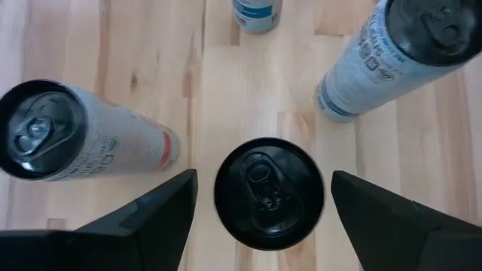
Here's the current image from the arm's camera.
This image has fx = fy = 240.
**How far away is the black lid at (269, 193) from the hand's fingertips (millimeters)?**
8 millimeters.

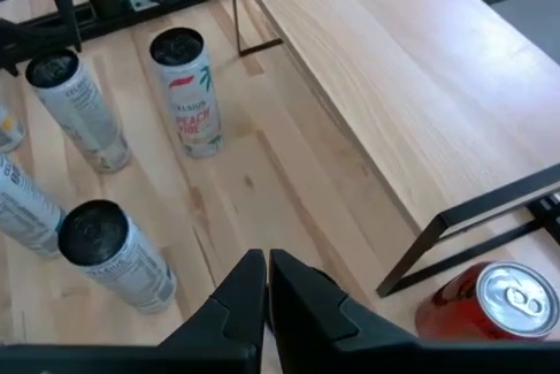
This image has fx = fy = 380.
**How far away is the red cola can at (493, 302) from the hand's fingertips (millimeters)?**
245 millimeters.

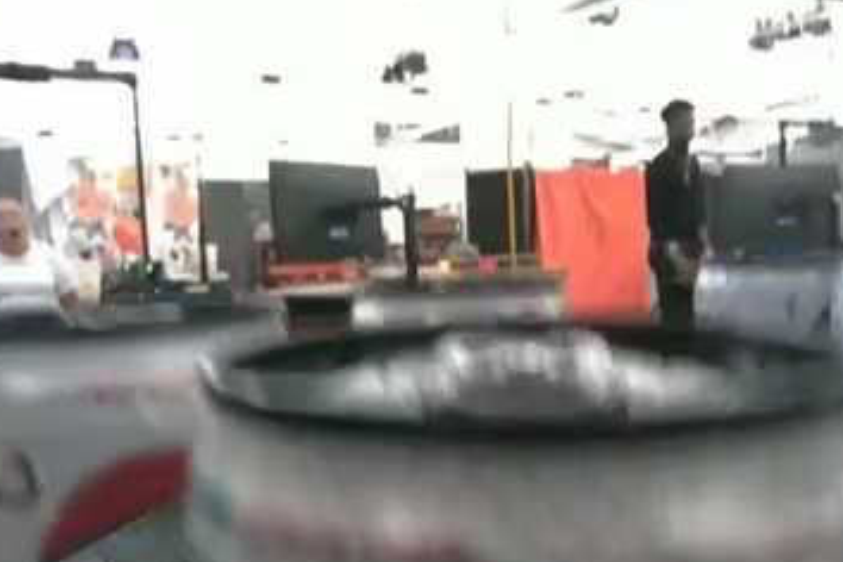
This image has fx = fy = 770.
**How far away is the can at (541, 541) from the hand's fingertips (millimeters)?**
67 millimeters.

